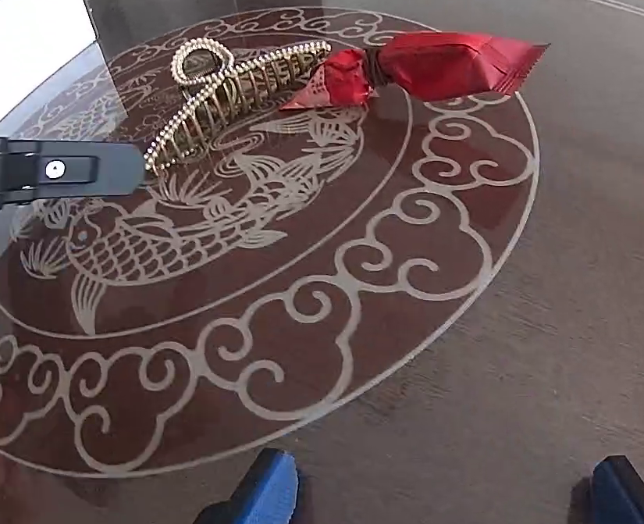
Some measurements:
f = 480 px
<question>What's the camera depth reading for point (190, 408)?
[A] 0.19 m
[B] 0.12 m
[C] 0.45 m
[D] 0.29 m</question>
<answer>[B]</answer>
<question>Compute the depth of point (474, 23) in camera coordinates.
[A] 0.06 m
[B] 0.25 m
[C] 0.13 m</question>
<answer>[B]</answer>
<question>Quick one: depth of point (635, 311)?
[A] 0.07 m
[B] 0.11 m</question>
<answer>[B]</answer>
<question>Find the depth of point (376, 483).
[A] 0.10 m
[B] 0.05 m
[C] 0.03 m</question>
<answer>[A]</answer>
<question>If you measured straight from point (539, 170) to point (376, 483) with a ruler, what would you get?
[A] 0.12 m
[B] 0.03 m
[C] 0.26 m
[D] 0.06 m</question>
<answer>[A]</answer>
